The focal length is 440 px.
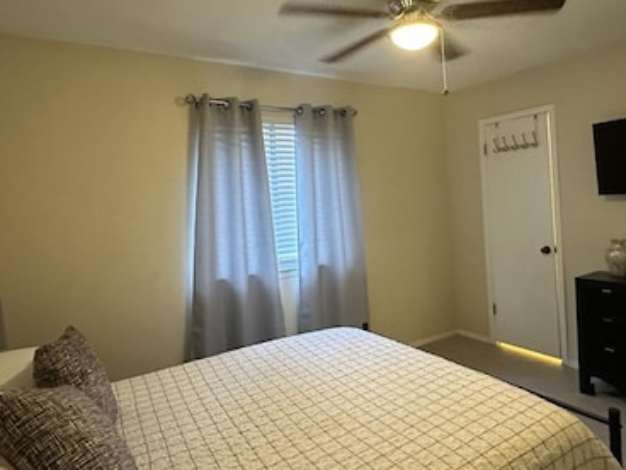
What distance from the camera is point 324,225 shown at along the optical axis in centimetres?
367

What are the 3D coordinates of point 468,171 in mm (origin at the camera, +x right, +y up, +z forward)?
(1580, 662, 4272)

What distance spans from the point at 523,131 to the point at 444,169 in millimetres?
913

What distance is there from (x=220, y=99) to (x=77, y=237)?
133 centimetres

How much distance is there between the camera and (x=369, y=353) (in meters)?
2.30

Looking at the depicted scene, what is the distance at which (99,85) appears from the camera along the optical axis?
2.80m

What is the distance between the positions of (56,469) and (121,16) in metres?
2.20

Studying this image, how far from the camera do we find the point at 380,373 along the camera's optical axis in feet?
6.68

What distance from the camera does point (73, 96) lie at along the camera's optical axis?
8.97ft

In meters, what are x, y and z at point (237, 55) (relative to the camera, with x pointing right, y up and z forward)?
(-0.53, 1.29, 3.02)

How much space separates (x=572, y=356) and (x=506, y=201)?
4.63 ft

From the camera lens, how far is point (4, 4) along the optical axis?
7.15 ft

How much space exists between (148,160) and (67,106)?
57cm

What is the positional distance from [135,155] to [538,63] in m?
3.24

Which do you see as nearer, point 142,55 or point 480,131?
point 142,55

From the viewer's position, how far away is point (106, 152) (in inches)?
112

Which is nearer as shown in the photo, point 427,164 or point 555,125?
point 555,125

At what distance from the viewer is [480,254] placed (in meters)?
4.29

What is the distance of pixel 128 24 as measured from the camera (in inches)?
97.3

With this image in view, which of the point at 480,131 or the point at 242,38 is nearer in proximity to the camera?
the point at 242,38

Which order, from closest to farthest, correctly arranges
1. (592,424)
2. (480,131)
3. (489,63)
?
(592,424)
(489,63)
(480,131)

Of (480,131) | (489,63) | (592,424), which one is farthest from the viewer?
(480,131)

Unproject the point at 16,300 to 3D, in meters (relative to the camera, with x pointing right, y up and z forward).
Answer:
(-1.73, -0.37, 2.66)
